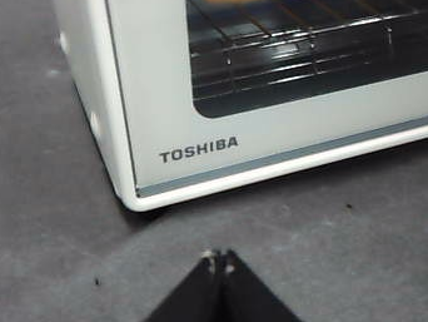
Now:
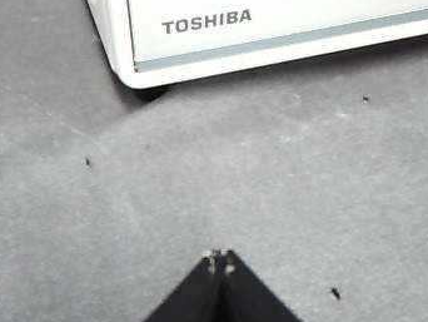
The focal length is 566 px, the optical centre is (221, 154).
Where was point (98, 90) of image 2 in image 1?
[105, 214]
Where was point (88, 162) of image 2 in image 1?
[97, 282]
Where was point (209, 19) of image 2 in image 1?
[201, 147]
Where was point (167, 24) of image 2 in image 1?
[163, 154]
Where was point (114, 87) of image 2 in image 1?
[119, 210]
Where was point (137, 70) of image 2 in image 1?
[138, 196]
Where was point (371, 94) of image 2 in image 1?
[353, 202]
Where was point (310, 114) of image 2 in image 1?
[299, 224]
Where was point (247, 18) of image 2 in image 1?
[234, 144]
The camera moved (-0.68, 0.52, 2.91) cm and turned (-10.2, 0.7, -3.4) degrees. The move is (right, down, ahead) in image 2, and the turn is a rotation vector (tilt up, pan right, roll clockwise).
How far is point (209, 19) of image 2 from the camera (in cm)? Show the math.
Same point in image 1: (201, 147)
Lens distortion: small
With the camera's turn undone = (201, 147) rotated by (10.2, -0.7, 3.4) degrees = (197, 44)
Parallax in y = 44 - 19 = 25 px
Pixels from centre = 44 - 154 = -110 px
Depth = (focal length * move down - pixels from centre * move ahead) / parallax = (566 * 0.52 - (-110) * 2.91) / 25 = (294.32 - (-320.1)) / 25 = 614.42 / 25 = 24.6 cm
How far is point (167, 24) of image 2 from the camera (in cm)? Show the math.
Same point in image 1: (163, 154)
Lens distortion: small
With the camera's turn undone = (163, 154) rotated by (10.2, -0.7, 3.4) degrees = (158, 48)
Parallax in y = 48 - 24 = 24 px
Pixels from centre = 48 - 154 = -106 px
Depth = (focal length * move down - pixels from centre * move ahead) / parallax = (566 * 0.52 - (-106) * 2.91) / 24 = (294.32 - (-308.46)) / 24 = 602.78 / 24 = 25.1 cm
